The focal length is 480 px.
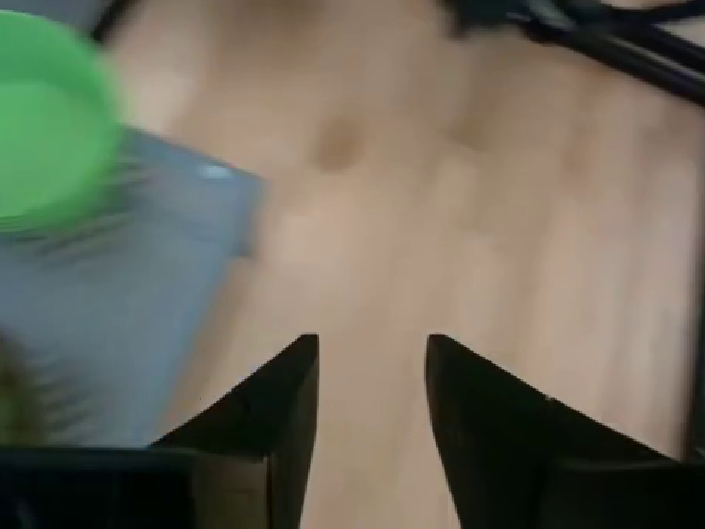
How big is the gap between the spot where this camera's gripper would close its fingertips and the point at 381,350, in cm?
37.6

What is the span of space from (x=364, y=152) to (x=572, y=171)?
25.5 centimetres

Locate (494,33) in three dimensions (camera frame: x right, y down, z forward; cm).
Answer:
(17.8, -29.3, 61.4)

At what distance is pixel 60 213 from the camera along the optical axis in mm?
248

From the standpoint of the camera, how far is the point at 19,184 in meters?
0.251

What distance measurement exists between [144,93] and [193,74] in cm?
5.6

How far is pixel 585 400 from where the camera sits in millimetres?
514

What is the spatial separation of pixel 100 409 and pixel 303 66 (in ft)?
1.382

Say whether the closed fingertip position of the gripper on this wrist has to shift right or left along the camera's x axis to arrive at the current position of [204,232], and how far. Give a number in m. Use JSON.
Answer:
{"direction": "left", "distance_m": 0.102}

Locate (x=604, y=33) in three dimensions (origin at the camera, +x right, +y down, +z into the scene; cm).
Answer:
(32.0, -29.5, 62.5)

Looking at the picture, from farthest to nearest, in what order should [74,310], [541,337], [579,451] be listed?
[541,337] > [74,310] > [579,451]

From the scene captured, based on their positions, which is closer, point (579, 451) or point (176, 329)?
point (579, 451)

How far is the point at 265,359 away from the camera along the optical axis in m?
0.452

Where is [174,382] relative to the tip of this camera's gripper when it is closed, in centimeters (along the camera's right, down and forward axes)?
(-11.3, 5.2, 17.4)

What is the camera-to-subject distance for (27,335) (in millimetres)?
269

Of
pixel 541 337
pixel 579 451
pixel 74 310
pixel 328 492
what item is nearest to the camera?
pixel 579 451

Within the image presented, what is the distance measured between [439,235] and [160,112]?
323mm

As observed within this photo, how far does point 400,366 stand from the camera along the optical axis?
0.480 meters

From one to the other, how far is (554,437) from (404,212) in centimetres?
46.6

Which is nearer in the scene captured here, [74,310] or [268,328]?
[74,310]

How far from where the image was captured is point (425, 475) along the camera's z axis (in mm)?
462

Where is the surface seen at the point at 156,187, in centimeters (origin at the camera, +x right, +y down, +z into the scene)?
(-13.2, -5.2, 31.1)

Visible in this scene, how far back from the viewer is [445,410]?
0.294 ft

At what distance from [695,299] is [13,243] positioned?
0.680 metres

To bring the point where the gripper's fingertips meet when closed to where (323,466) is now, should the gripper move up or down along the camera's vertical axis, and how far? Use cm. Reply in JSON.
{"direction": "down", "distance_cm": 16.9}

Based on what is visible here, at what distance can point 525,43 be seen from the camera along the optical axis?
62.0 cm
